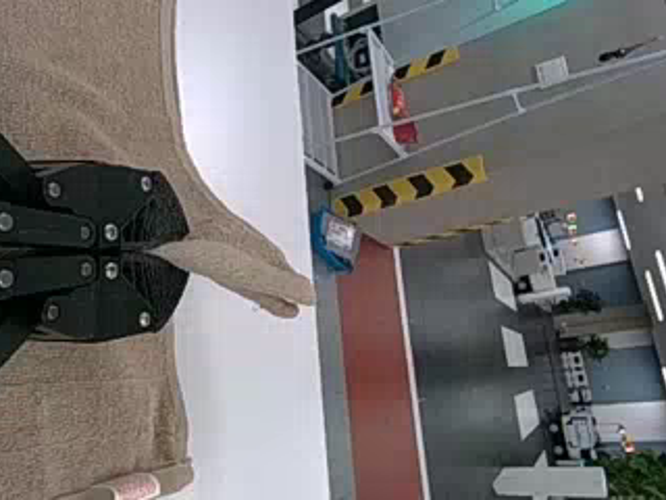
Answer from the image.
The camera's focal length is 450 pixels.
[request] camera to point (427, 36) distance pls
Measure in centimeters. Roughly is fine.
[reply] 228
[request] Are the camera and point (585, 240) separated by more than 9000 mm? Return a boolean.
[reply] true
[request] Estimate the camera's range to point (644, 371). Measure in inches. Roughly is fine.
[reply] 452
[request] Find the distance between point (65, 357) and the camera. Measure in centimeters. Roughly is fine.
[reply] 24
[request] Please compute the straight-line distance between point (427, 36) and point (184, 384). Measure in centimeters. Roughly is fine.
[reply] 236
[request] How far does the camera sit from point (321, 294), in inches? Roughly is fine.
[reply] 86
